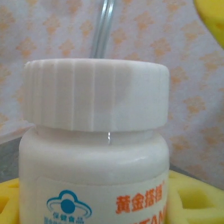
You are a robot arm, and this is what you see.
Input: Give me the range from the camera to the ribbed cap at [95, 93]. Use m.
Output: approximately 0.051 meters
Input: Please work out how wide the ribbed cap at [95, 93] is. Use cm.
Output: approximately 1.7 centimeters
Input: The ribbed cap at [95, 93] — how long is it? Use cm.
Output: approximately 4.0 centimeters
